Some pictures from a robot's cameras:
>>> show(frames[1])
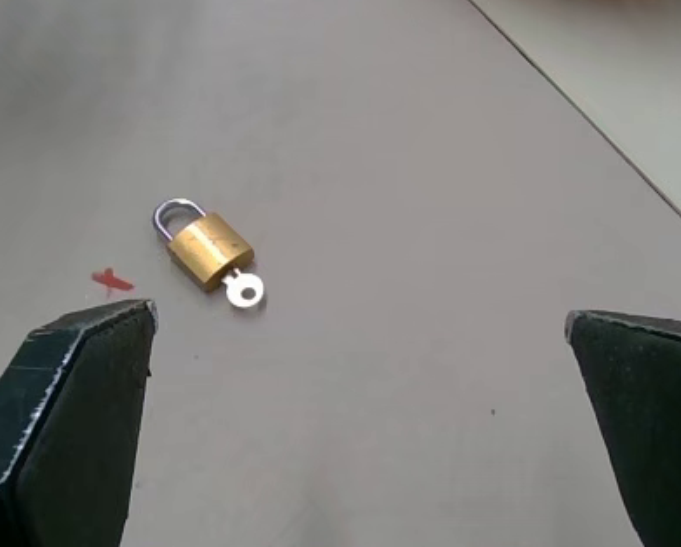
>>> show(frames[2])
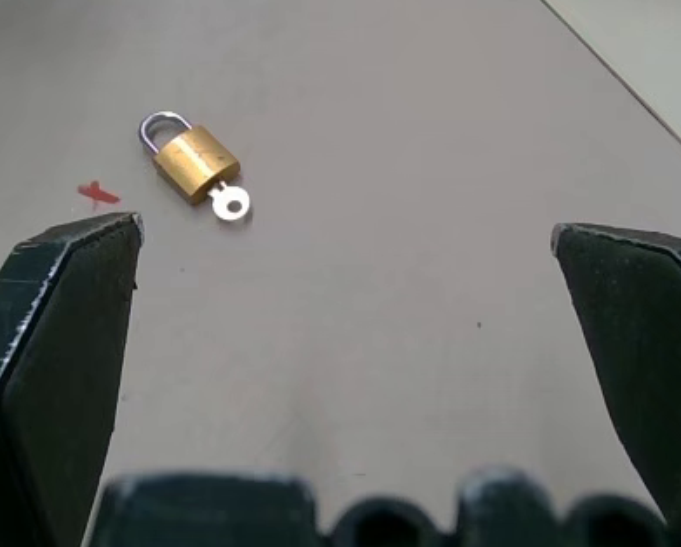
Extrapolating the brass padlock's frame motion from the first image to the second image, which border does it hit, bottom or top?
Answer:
top
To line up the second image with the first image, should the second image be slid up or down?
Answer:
down
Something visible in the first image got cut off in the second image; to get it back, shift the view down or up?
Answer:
up
